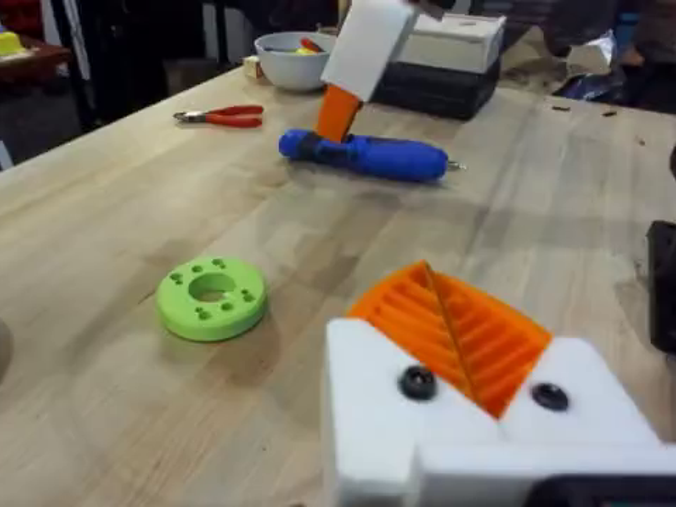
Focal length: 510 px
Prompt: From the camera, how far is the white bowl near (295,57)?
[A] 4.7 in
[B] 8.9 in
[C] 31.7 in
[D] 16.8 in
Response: C

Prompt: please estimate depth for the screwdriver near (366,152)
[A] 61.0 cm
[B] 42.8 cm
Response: A

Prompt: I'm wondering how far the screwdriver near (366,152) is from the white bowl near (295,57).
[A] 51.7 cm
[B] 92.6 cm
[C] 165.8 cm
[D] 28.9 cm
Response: D

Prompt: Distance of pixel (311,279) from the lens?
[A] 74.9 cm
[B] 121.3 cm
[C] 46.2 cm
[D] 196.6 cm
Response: C

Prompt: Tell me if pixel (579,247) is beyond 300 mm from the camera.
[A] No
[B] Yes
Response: B

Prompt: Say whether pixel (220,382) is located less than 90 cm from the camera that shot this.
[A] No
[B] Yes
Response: B

